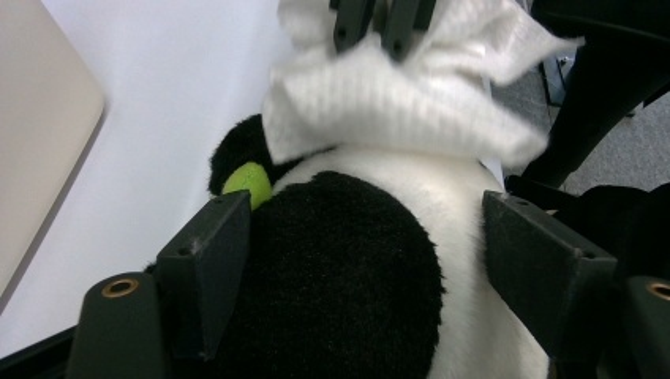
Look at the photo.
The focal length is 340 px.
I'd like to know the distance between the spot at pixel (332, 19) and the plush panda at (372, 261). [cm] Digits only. 8.8
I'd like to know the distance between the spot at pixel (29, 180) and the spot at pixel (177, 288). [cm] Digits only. 21.5
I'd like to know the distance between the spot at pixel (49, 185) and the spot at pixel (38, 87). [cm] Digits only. 6.3
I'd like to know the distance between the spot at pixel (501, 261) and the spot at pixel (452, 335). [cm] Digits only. 2.8
